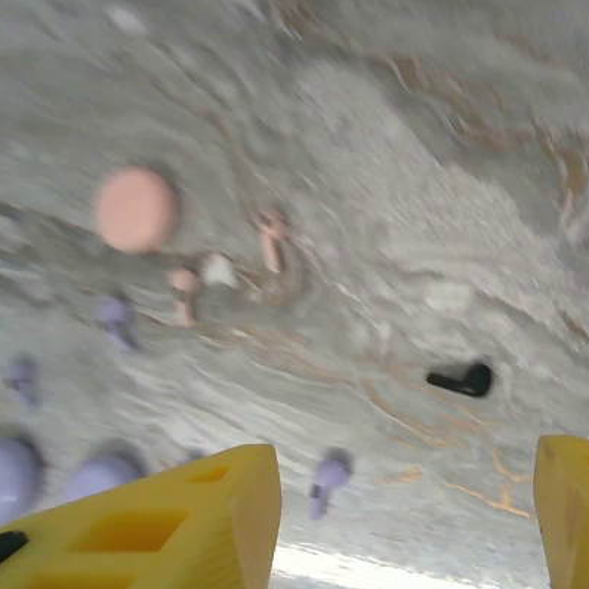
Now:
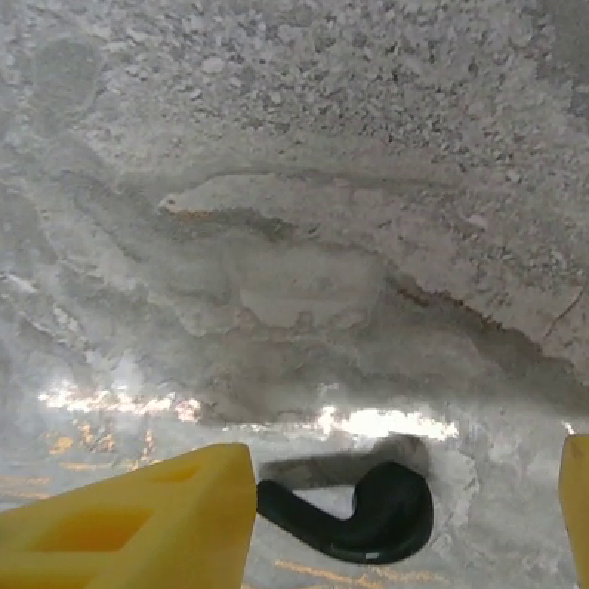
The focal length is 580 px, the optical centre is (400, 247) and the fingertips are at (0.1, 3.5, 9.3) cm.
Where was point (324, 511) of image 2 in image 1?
[452, 380]
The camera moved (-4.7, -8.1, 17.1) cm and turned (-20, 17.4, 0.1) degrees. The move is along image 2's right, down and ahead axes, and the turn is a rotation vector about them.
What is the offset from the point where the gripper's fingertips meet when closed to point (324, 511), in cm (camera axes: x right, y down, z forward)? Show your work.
In image 1: (452, 380)
Lens distortion: small
Corrected for the turn = (452, 380) rotated by (20, -17.4, -0.1) degrees = (273, 174)
Parallax in y = 174 − 511 = -337 px
Pixels from centre = 174 − 247 = -73 px
Depth = (focal length × move down − pixels from centre × move ahead) ÷ parallax = (580 × (-8.1) − (-73) × 17.1) ÷ (-337) = (-4698 − (-1248.3)) ÷ (-337) = -3449.7 ÷ (-337) = 10.2 cm
Right of the camera = (x − centre x) × depth ÷ focal length = (324 − 400) × 10.2 ÷ 580 = -1.3 cm
Down from the camera = (y − centre y) × depth ÷ focal length = (511 − 247) × 10.2 ÷ 580 = 4.6 cm
Offset = (right, down, depth) − fingertips = (-1.3, 4.6, 10.2) − (0.1, 3.5, 9.3) = (-1.4, 1.1, 0.9) cm
Between the fingers? maybe
